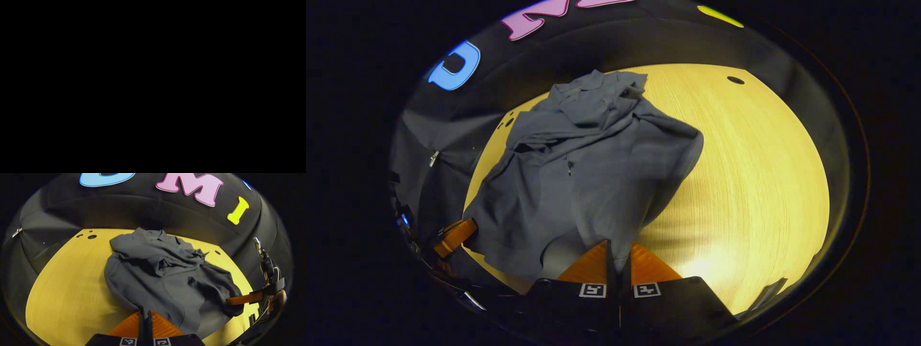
**Question:** Can you tell how far point column 110, row 340 is from the camera, in centimeters? Format: JSON
**Answer:** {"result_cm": 4.8}

**Question:** How far are the bench at column 73, row 285 and point column 110, row 340 from each other, in centimeters? Format: JSON
**Answer:** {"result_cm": 26.8}

**Question:** distance from camera to the shirt at column 164, row 275, in centimeters? Format: JSON
**Answer:** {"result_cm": 29.9}

